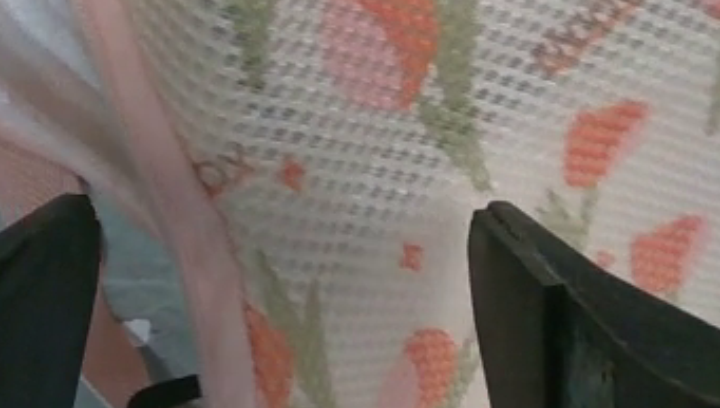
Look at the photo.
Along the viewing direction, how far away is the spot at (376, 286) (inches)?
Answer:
I'd estimate 6.4 inches.
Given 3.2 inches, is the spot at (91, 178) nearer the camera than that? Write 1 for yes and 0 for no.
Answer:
0
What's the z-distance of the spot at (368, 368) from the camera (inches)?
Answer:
Its depth is about 6.7 inches.
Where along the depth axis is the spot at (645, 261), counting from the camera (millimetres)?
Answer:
The depth is 187 millimetres.
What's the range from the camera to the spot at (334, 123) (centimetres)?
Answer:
It's about 14.3 centimetres away.
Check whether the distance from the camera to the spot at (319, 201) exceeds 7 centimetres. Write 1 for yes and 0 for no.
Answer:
1
